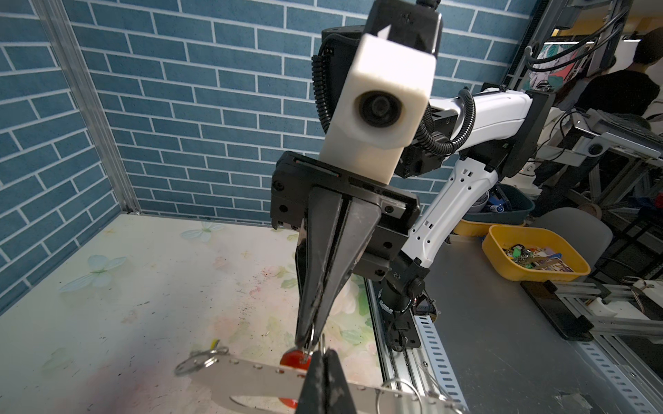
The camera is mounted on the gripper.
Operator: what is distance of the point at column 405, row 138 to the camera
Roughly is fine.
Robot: Depth: 0.09 m.
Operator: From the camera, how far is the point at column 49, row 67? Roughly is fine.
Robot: It's roughly 0.50 m from the lens.
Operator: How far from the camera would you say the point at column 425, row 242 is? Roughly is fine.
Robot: Around 0.42 m.
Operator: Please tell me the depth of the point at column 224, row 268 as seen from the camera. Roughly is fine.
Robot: It's 0.58 m away.
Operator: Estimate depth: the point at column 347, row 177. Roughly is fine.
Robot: Around 0.15 m.
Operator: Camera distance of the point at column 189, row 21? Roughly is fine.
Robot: 0.50 m from the camera.
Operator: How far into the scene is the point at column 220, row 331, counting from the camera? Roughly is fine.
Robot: Close to 0.46 m.
